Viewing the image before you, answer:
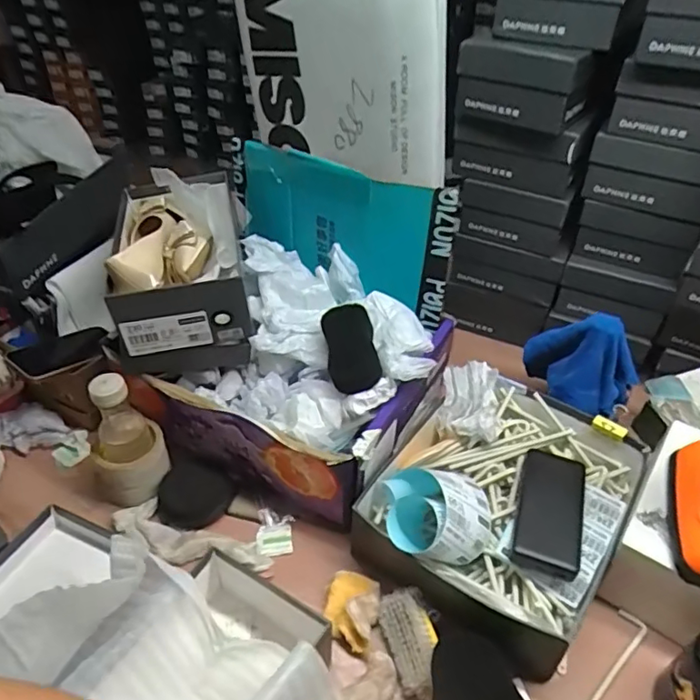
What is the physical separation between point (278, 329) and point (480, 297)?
424mm

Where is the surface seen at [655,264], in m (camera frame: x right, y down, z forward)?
(0.460, -0.130, 0.861)

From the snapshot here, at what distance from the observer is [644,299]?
0.874 m

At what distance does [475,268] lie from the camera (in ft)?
3.215

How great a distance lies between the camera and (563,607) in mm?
624

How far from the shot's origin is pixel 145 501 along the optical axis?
2.423 feet

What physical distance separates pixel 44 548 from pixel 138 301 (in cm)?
32.6

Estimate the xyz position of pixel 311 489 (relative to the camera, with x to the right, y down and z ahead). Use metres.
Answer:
(-0.048, 0.173, 0.710)

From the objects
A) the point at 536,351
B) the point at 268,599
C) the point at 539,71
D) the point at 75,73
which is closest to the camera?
the point at 268,599

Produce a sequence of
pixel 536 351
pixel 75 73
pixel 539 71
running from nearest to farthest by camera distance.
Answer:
pixel 539 71
pixel 536 351
pixel 75 73

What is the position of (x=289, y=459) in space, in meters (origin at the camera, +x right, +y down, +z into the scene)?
(-0.073, 0.133, 0.693)

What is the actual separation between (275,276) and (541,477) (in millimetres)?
447

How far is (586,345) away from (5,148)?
90.6 cm

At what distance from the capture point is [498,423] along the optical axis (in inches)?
30.28

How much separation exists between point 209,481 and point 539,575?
16.65 inches

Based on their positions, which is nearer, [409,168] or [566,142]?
[409,168]

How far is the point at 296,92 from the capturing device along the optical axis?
83.2 cm

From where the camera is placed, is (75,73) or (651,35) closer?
(651,35)

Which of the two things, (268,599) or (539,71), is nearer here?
(268,599)

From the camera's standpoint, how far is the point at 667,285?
2.787ft

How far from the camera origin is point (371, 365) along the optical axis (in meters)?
0.687

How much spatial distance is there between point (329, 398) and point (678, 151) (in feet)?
1.856

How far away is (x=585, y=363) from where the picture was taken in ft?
2.577
